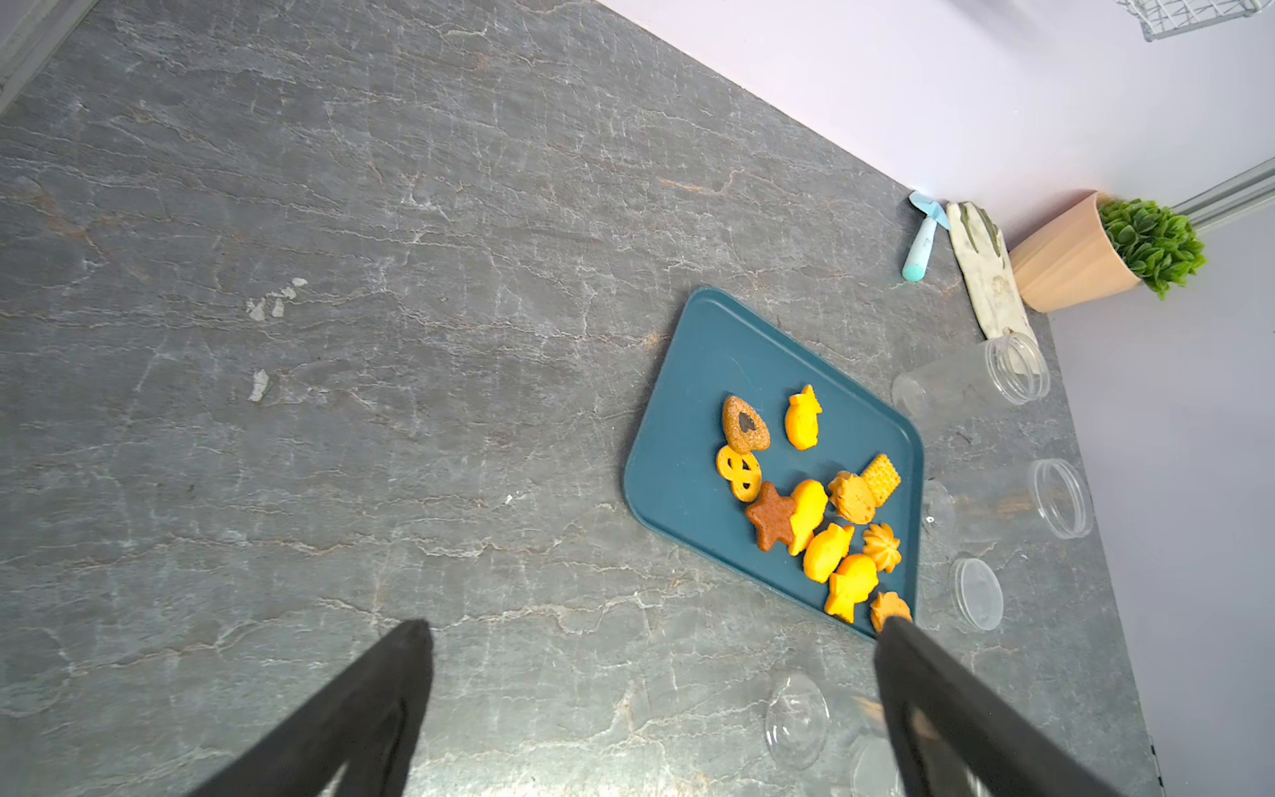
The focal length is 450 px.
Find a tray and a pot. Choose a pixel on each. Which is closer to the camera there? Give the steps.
Tray: at (728, 355), depth: about 41.3 cm
Pot: at (1069, 267), depth: about 62.5 cm
Depths: 41.3 < 62.5
Closer to the camera: tray
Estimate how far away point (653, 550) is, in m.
0.334
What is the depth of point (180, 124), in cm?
28.8
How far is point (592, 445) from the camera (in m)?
0.338
